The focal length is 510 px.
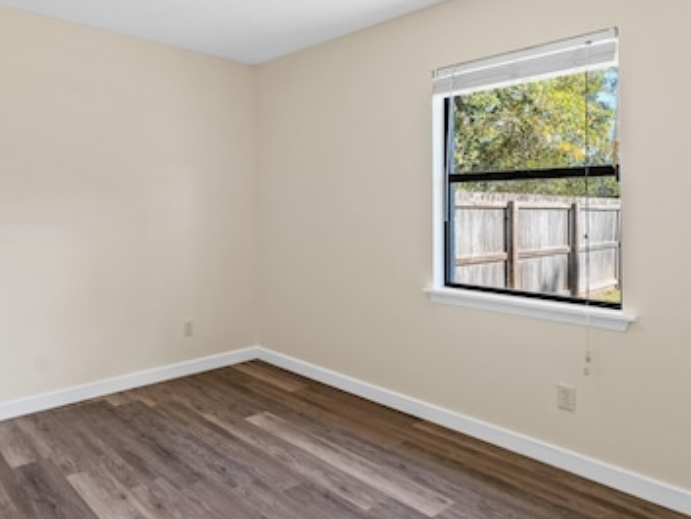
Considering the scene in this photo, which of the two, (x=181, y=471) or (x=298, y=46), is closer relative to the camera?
(x=181, y=471)

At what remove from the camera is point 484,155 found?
3224mm

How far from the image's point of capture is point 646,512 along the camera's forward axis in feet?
8.64

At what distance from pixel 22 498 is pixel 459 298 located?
8.11 feet

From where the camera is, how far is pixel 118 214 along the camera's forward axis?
11.1ft

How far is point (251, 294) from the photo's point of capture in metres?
4.41

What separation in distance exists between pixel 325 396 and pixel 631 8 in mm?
2785

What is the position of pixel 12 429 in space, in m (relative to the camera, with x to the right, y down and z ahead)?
(-1.95, 1.00, 2.79)

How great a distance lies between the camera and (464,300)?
3.20 metres

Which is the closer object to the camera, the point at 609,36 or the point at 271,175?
the point at 609,36

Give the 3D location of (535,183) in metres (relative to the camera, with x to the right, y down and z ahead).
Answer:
(0.98, -0.43, 3.02)

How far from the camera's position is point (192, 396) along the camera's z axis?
3515 millimetres

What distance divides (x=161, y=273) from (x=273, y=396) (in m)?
1.20

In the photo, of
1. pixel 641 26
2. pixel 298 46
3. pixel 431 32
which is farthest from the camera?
pixel 298 46

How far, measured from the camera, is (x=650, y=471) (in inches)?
107

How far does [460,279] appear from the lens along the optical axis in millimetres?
3396

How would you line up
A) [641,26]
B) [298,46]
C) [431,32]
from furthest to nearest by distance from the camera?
[298,46] > [431,32] > [641,26]

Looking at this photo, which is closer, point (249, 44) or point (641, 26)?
point (641, 26)

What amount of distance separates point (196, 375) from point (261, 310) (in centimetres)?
79

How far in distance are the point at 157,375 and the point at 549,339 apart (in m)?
2.55

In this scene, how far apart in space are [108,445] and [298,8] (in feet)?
9.16

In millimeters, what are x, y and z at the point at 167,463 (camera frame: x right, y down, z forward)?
(-931, 1038, 2628)

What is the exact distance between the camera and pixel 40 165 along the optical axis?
2925 millimetres
